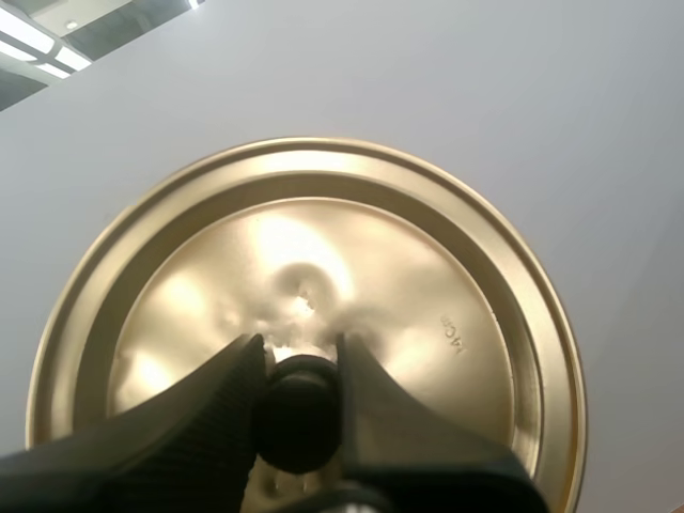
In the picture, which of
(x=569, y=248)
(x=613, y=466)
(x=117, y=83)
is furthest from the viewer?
(x=613, y=466)

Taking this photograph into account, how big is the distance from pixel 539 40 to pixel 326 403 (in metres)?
0.41

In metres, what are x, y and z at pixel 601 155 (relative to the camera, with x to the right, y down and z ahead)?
(0.251, -0.100, 0.411)

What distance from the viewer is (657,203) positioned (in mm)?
439

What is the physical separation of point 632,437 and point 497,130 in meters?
0.42

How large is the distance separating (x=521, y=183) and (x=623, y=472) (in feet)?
1.36

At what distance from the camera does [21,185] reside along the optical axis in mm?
360

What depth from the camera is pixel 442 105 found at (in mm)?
386

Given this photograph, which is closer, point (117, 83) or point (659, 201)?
point (117, 83)

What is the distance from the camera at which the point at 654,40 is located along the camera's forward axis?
0.40 m

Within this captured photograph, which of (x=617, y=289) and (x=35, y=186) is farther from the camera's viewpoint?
(x=617, y=289)

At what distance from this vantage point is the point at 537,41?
1.262 feet

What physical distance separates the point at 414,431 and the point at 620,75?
467 millimetres

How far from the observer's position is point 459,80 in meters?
0.38

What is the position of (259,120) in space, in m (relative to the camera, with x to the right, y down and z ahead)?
(-0.083, -0.124, 0.381)

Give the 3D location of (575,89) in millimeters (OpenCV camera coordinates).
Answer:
(217, -160, 396)

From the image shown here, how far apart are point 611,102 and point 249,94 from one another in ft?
1.14

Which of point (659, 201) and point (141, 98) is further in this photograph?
point (659, 201)

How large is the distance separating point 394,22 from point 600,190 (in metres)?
0.26

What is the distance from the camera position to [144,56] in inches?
14.10

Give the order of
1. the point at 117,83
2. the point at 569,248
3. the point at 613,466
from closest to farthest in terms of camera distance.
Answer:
the point at 117,83
the point at 569,248
the point at 613,466

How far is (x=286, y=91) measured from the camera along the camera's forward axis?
14.79 inches

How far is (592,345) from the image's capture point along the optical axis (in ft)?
1.52
